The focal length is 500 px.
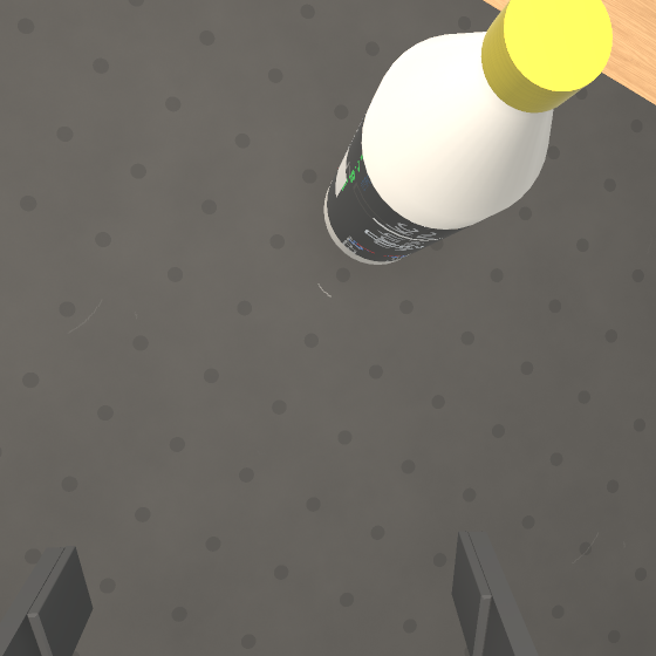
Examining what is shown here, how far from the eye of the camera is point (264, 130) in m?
0.317

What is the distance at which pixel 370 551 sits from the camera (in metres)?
0.327

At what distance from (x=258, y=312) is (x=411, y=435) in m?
0.128

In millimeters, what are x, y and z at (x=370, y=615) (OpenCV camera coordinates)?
(28, 187, 327)

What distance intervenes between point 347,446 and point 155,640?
0.545ft

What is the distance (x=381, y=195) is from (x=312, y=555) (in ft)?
0.769

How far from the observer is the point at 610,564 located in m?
0.351

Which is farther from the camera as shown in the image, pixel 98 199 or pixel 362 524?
pixel 362 524

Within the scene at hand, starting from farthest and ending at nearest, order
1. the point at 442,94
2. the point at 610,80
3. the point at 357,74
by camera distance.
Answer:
the point at 610,80
the point at 357,74
the point at 442,94

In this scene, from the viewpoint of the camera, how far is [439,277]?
33.3 centimetres

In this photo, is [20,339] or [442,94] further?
[20,339]

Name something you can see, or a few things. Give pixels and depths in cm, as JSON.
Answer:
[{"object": "bottle", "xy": [462, 127], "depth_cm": 15.7}]

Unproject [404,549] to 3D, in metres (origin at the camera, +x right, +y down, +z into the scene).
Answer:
(0.050, 0.146, 0.330)

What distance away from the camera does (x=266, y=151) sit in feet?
1.042

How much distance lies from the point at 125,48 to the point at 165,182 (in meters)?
0.084

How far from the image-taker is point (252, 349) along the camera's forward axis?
1.039 feet

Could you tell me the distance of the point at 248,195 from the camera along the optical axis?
0.316 meters

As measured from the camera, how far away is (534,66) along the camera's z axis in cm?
12.8
